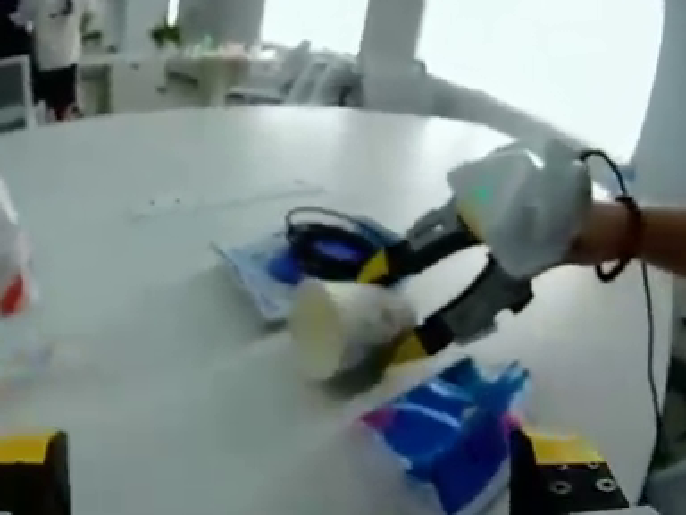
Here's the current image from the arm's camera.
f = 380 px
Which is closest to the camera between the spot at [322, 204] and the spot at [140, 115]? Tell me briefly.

the spot at [322, 204]

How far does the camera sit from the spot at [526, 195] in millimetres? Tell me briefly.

About 185 mm.

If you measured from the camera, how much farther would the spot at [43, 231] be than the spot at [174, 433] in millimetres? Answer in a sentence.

The spot at [43, 231] is farther by 135 mm.

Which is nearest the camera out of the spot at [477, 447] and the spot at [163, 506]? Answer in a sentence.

The spot at [163, 506] sits closer.

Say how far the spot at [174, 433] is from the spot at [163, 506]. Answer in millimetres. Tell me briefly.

About 52 mm apart.

